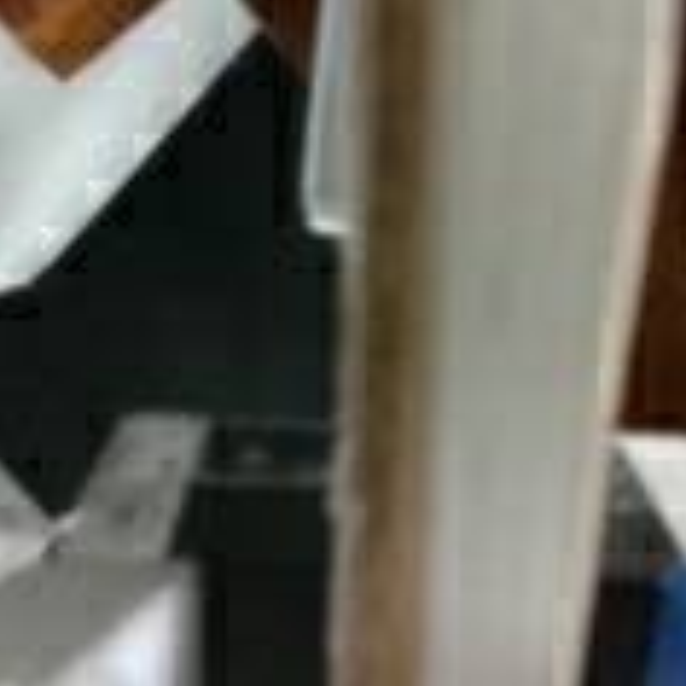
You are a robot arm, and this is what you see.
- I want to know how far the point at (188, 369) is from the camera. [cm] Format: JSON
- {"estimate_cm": 64.7}
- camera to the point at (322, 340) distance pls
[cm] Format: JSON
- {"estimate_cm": 64.7}
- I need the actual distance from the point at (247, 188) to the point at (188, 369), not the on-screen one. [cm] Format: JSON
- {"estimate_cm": 13.7}
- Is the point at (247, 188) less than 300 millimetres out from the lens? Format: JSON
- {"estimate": false}
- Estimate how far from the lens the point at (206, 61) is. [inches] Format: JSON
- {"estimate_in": 19.8}
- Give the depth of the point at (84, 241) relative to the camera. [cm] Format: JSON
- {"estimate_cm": 49.6}
